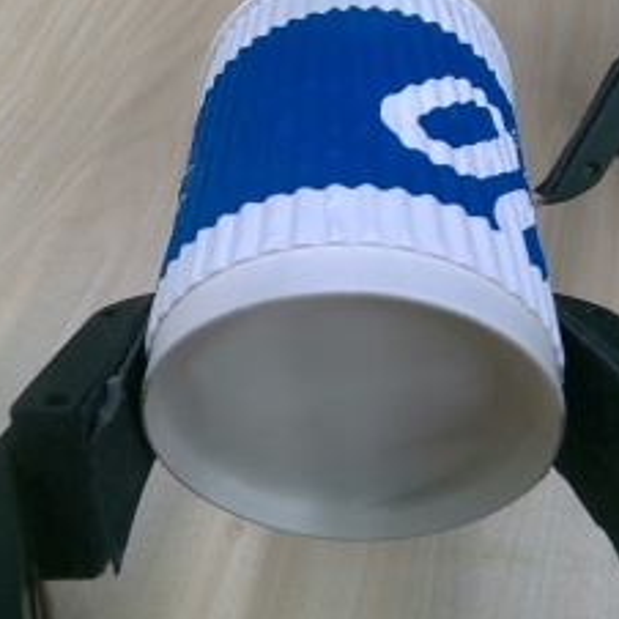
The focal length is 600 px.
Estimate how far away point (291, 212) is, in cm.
7.0
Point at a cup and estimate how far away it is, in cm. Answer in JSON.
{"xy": [357, 401], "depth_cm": 7.6}
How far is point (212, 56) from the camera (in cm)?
11.2
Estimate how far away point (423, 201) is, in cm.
7.1
